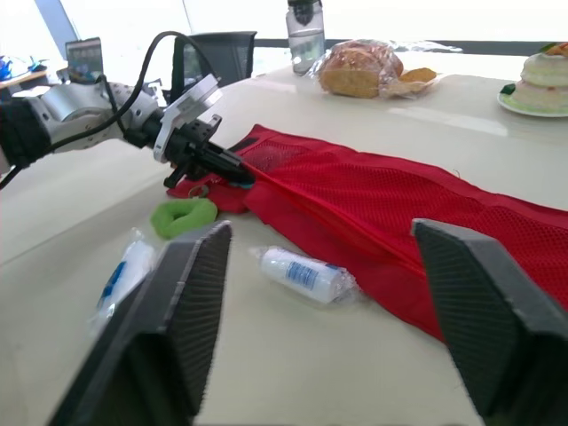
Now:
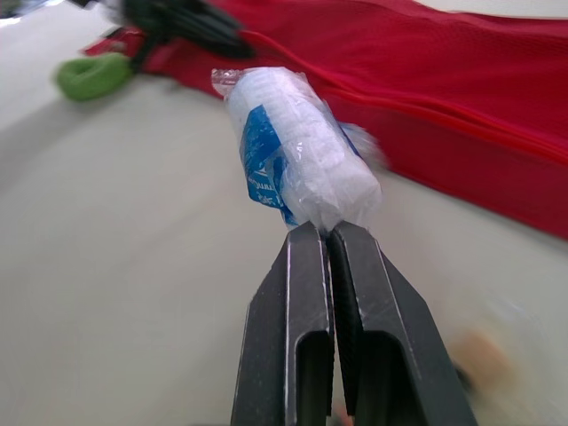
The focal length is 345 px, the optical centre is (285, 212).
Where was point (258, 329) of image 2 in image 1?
on the gripper
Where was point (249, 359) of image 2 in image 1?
on the gripper
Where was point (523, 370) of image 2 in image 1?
out of view
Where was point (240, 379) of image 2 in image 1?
on the gripper
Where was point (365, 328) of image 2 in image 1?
on the gripper
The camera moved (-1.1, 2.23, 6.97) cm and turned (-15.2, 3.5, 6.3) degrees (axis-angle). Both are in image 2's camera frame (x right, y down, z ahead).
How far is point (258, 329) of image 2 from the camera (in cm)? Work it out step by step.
In image 1: it moves with the camera, so can't triangulate
Depth by eye ≈ 6.1 cm
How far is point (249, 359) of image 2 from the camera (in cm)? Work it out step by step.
In image 1: it moves with the camera, so can't triangulate
Depth by eye ≈ 5.7 cm
